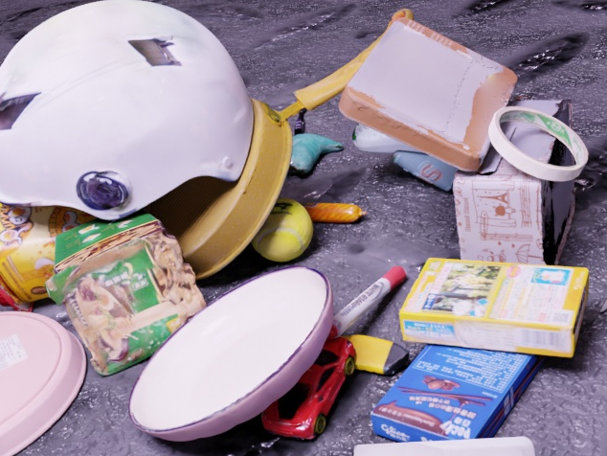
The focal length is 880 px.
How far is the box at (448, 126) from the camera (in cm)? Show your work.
Edge pixels: (371, 49), (565, 244)
Real span ≈ 25.1 cm
Span in the image = √((565 - 371)² + (244 - 49)²) = 275 px
Distance = focal length · real span / span in the image = 880 · 25.1 / 275 = 80.3 cm
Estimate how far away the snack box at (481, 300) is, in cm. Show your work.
Edge pixels: (406, 297), (583, 312)
Real span ≈ 14.6 cm
Span in the image = √((583 - 406)² + (312 - 297)²) = 178 px
Distance = focal length · real span / span in the image = 880 · 14.6 / 178 = 72.2 cm
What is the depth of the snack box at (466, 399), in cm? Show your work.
Edge pixels: (373, 429), (540, 360)
Real span ≈ 14.3 cm
Span in the image = √((540 - 373)² + (429 - 360)²) = 181 px
Distance = focal length · real span / span in the image = 880 · 14.3 / 181 = 69.5 cm
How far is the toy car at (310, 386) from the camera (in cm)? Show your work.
Edge pixels: (351, 342), (270, 433)
Real span ≈ 9.8 cm
Span in the image = √((351 - 270)² + (433 - 342)²) = 122 px
Distance = focal length · real span / span in the image = 880 · 9.8 / 122 = 70.7 cm
